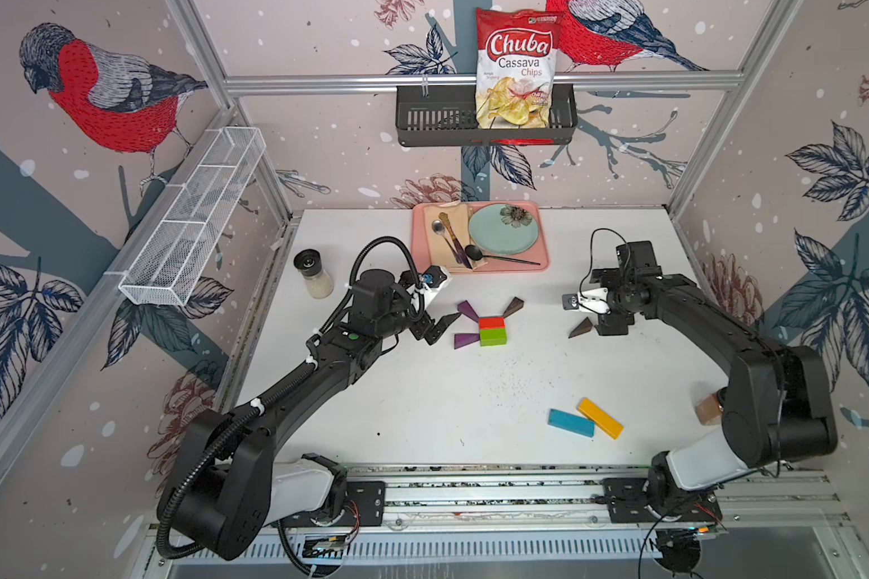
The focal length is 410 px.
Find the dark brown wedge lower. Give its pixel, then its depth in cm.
(516, 304), 99.1 cm
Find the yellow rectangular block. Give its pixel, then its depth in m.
(599, 417), 0.846 m
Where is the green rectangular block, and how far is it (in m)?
(488, 335), 0.941 m
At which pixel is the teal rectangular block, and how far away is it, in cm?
(561, 419), 84.3 cm
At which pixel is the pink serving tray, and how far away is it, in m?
(536, 257), 1.119 m
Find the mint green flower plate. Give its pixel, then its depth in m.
(497, 229), 1.172 m
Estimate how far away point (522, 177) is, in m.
1.20
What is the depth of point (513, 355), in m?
0.94
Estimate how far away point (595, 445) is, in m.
0.82
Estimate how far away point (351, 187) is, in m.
1.22
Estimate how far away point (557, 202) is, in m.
1.25
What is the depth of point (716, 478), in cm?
57.1
